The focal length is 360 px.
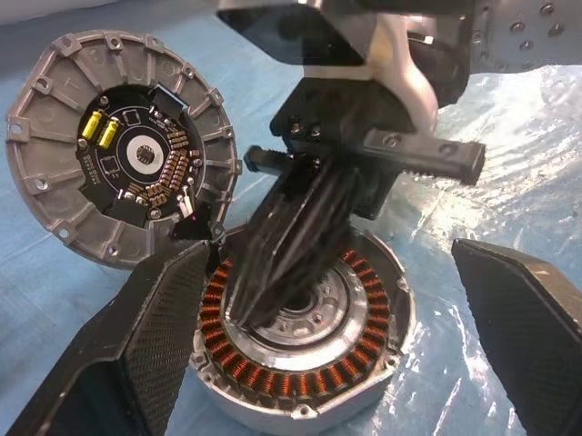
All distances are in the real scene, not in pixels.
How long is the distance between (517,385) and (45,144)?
0.148 metres

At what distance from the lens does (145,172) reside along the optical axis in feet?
0.471

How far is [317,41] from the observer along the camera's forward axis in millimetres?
113

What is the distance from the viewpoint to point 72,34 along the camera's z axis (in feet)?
0.386

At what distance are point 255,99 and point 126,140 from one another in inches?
7.70

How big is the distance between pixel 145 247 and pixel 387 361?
0.102m

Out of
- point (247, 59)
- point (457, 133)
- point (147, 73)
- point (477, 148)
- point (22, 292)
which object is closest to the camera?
point (477, 148)

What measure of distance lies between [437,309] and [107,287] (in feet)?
0.541

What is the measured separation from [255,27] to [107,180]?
7.7 centimetres

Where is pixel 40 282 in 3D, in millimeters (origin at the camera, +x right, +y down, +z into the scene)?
(-128, 30, 181)

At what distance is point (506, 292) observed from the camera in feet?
0.259

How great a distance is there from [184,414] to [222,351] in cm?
3.3

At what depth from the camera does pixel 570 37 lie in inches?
5.85

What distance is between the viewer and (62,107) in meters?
0.119

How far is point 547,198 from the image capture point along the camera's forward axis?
9.15 inches

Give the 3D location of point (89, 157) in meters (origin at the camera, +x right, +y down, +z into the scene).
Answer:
(-0.072, -0.024, 0.127)

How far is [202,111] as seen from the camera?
0.160m

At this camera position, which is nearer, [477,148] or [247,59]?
[477,148]

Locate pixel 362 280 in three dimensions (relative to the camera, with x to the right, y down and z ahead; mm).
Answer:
(32, 25, 157)

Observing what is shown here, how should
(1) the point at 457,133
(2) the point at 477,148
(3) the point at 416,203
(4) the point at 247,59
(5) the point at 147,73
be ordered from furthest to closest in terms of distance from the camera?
(4) the point at 247,59 → (1) the point at 457,133 → (3) the point at 416,203 → (5) the point at 147,73 → (2) the point at 477,148

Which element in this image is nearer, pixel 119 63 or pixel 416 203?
pixel 119 63

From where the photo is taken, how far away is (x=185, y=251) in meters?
0.089

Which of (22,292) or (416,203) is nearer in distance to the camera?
(22,292)
